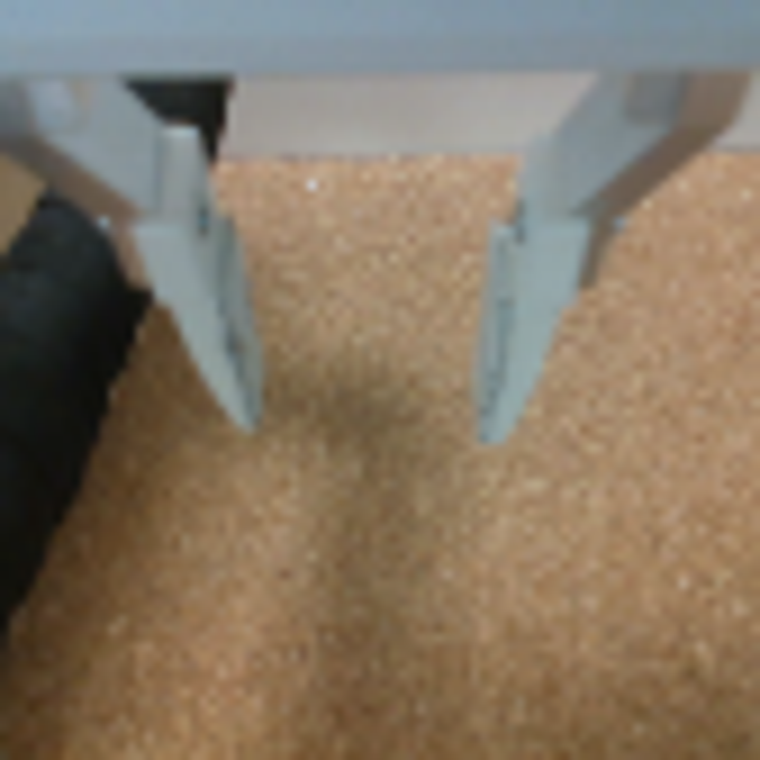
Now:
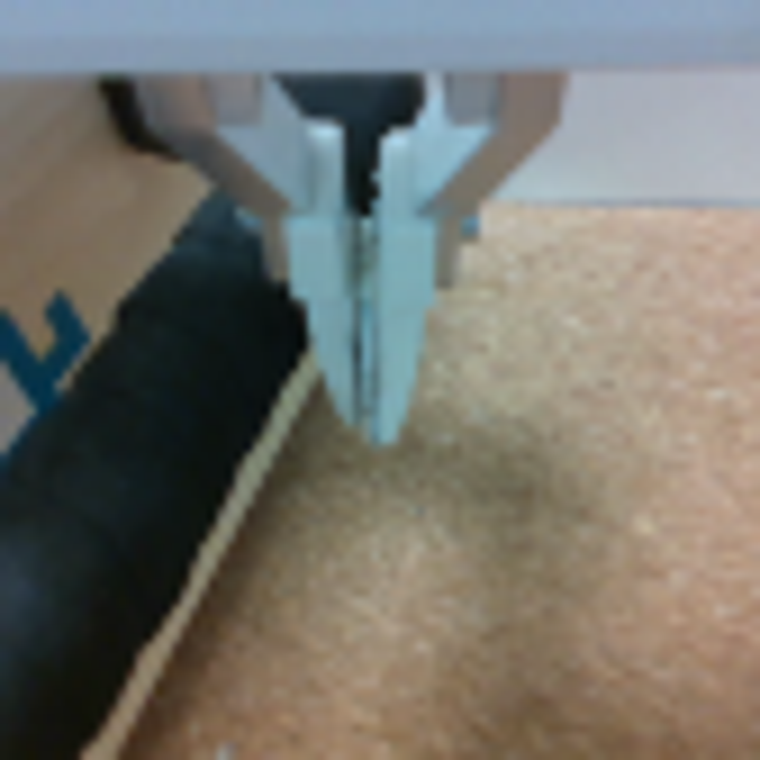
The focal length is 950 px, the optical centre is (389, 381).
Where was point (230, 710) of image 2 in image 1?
out of view
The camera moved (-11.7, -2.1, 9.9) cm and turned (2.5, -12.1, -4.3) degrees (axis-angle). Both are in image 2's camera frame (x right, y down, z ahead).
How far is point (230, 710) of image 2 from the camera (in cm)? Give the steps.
Same point in image 1: out of view, so can't triangulate
Depth ≈ 28.0 cm
